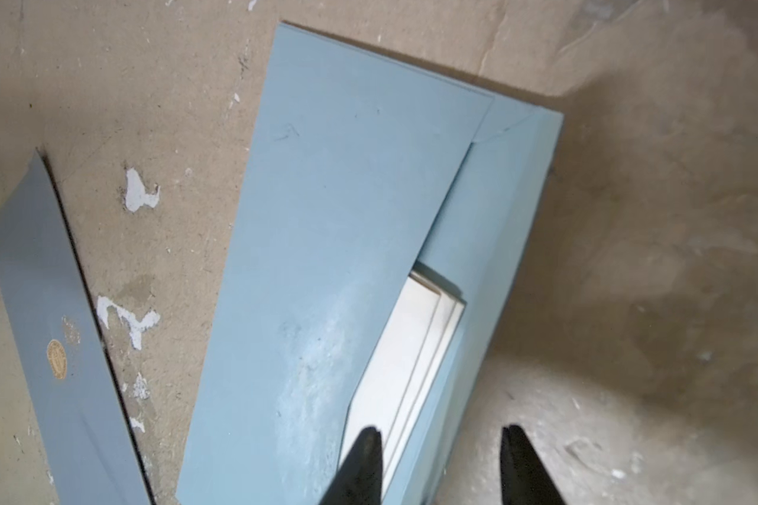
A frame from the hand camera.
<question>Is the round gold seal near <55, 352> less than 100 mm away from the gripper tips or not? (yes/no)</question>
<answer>No.</answer>
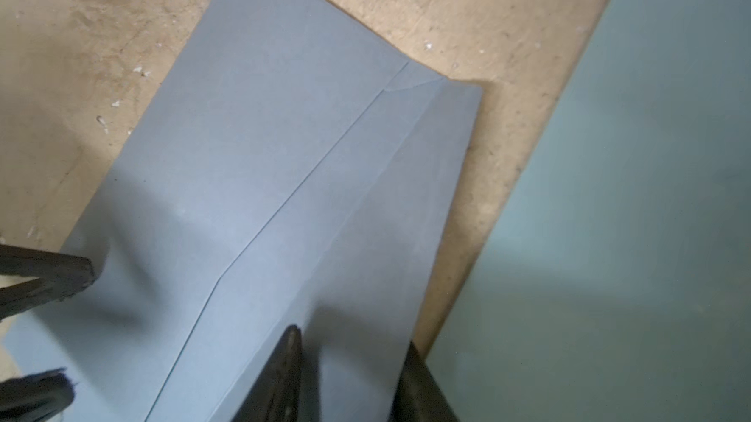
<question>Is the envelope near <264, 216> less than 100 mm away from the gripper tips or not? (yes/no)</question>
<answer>Yes.</answer>
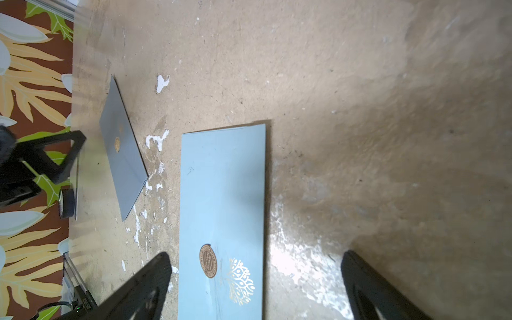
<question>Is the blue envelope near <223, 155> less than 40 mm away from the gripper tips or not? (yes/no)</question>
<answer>No.</answer>
